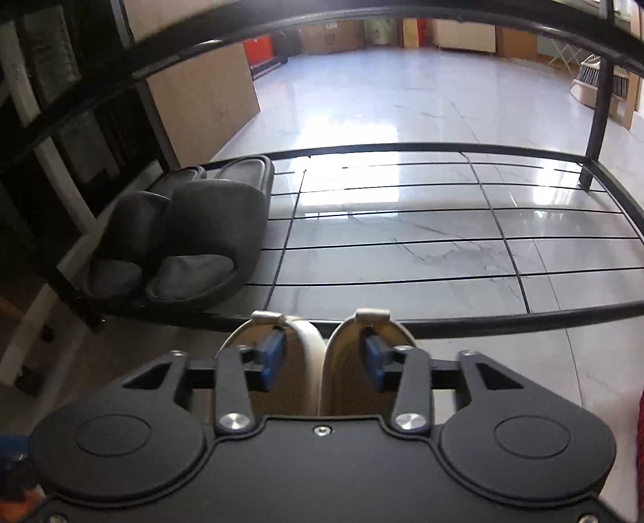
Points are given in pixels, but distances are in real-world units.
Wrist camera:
Q1. Could you work out the distance between point (121,309) and point (471,58)? A rough figure will do. Spell it out.
A1. two thousand one hundred sixty-eight millimetres

Q2. Estimate the extra distance from the camera to point (429,47) compared with point (420,170). A rough figure will do. Spell it out.
A2. one thousand four hundred twelve millimetres

Q3. So how far away from us is point (121,309) in this picture? A rough figure will do. Spell it out.
A3. two hundred sixty-one millimetres

